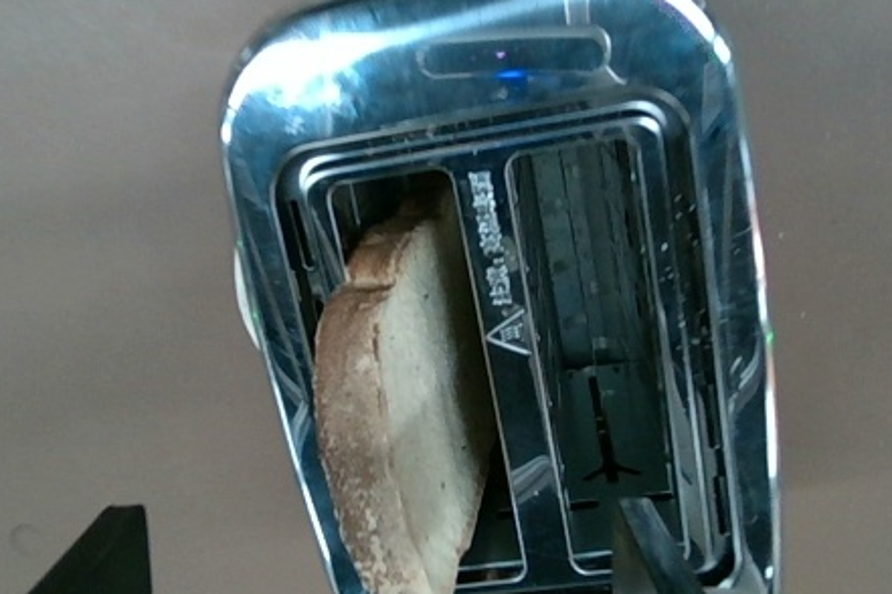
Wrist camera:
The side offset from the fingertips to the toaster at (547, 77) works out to 4.0 centimeters to the right.
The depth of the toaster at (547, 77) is 20.9 centimeters.
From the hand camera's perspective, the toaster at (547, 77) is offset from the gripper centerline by 9.7 centimeters up.
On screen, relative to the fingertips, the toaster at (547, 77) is higher.
